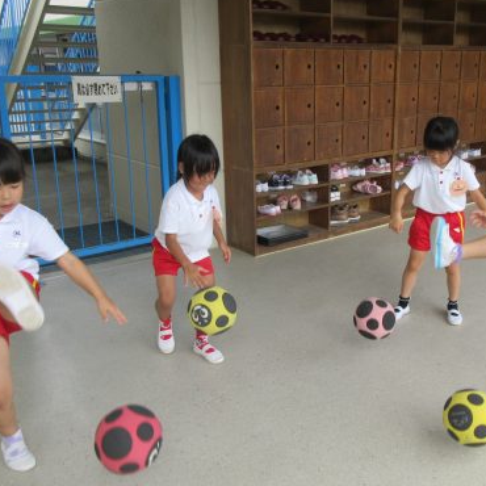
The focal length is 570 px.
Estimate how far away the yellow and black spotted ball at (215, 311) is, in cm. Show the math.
Edges: (187, 311), (237, 311)
Actual size: about 23.5 cm
Apparent size = 237 - 187 = 50 px
Distance from the camera = focal length * actual size / apparent size = 570 * 23.5 / 50 = 267.9 cm
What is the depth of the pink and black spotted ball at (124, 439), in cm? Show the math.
Edges: (129, 403), (129, 474)
Actual size: about 23.4 cm
Apparent size = 474 - 403 = 71 px
Distance from the camera = focal length * actual size / apparent size = 570 * 23.4 / 71 = 187.9 cm
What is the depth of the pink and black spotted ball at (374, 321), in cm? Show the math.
Edges: (353, 318), (396, 318)
Actual size: about 22.6 cm
Apparent size = 396 - 353 = 43 px
Distance from the camera = focal length * actual size / apparent size = 570 * 22.6 / 43 = 299.6 cm
